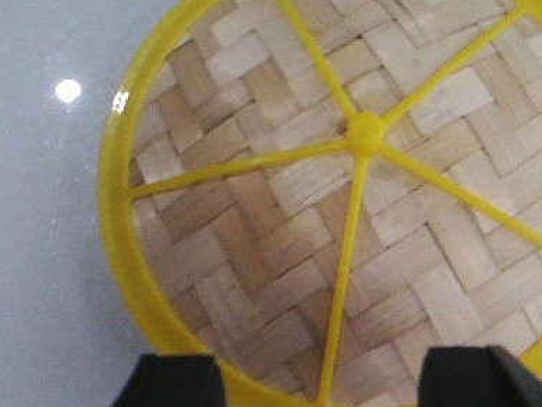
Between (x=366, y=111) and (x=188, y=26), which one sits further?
(x=188, y=26)

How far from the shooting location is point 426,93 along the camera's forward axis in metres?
0.273

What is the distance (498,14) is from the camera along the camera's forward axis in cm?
29.5

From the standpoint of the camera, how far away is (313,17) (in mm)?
294

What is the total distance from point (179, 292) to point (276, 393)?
0.054 meters

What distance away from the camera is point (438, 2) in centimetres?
29.6

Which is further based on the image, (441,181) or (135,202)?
(135,202)

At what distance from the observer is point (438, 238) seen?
0.259 meters

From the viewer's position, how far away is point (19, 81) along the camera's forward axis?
33.2 cm

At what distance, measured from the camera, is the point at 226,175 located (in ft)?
0.903

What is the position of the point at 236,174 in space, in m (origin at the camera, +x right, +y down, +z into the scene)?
(-0.013, -0.011, 0.274)

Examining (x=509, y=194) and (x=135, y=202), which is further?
(x=135, y=202)

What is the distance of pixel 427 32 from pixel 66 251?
0.178m

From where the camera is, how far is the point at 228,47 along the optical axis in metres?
0.297

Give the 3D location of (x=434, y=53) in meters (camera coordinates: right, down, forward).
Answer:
(0.066, -0.061, 0.281)

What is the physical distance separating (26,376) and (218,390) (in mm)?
210

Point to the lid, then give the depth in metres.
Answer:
(367,180), 0.263 metres

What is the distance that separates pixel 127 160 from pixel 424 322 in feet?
0.448
